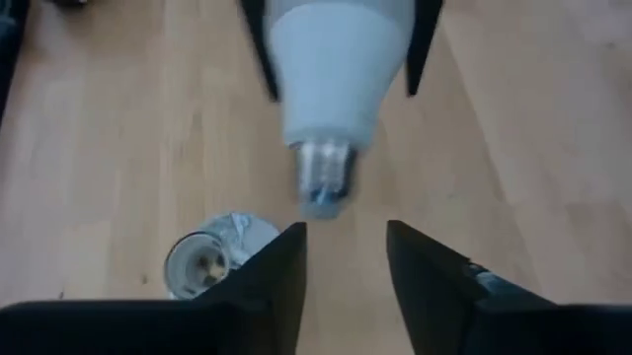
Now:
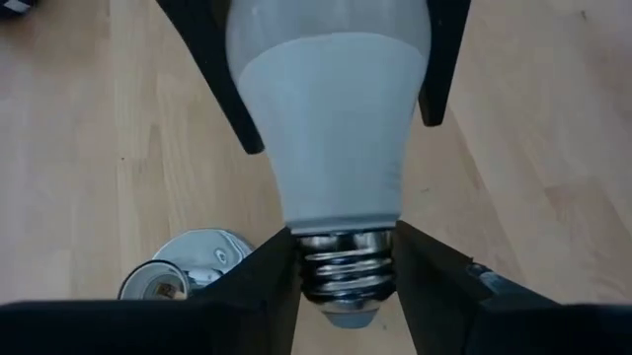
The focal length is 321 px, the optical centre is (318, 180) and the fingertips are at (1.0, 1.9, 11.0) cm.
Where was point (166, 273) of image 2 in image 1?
[207, 245]
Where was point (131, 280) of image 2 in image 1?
[176, 250]
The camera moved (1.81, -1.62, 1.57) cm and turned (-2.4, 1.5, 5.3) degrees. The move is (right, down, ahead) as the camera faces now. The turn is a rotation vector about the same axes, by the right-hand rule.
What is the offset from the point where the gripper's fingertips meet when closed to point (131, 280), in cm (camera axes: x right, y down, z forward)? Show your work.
In image 1: (176, 250)
Lens distortion: small
Without the rotation = (176, 250) rotated by (2.4, -1.5, -5.3) degrees = (174, 250)
Disparity in x = 174 − 131 = 43 px
Pixels from centre = 174 − 318 = -144 px
Depth = (focal length × move right − pixels from centre × move ahead) / disparity = (321 × 1.81 − (-144) × 1.57) / 43 = (581.01 − (-226.08)) / 43 = 807.09 / 43 = 18.8 cm
Right of the camera ≈ -11.1 cm
Down from the camera ≈ 5.9 cm
Offset = (right, down, depth) − fingertips = (-11.1, 5.9, 18.8) − (1.0, 1.9, 11.0) = (-12.1, 4.0, 7.8) cm
If I closed now, would that point be between the fingertips? no
